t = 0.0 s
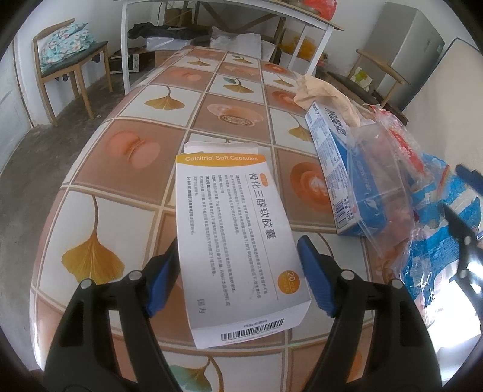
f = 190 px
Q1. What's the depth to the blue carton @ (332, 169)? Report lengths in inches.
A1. 7.3

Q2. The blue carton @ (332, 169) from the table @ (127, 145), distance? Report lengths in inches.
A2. 8.5

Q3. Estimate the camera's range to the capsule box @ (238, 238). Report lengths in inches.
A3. 4.0

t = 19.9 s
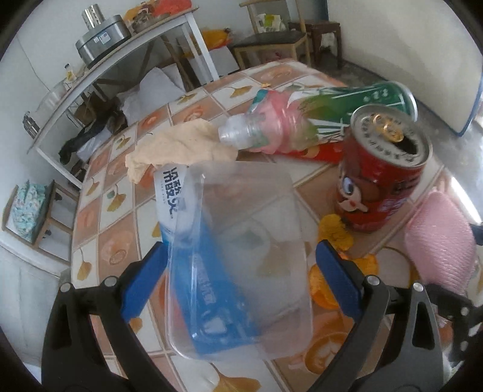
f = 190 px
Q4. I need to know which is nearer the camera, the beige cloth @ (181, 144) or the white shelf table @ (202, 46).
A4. beige cloth

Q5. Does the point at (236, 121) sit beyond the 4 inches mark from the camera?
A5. Yes.

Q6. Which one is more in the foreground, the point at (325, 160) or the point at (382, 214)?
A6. point at (382, 214)

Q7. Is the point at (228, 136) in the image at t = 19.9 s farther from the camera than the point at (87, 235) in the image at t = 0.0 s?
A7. Yes.

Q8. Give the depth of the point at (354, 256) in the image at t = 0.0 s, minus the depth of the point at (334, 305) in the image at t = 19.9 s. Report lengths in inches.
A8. 1.7

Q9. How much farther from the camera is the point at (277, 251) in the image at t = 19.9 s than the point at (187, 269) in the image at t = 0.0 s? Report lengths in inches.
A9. 2.7

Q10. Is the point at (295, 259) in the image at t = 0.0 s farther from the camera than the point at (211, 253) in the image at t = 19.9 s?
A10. No.

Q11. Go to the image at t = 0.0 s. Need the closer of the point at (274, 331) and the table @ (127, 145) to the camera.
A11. point at (274, 331)

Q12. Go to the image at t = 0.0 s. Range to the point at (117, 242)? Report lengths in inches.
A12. 4.2

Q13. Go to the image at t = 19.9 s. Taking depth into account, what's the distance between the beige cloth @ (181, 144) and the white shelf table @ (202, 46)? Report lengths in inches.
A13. 30.3

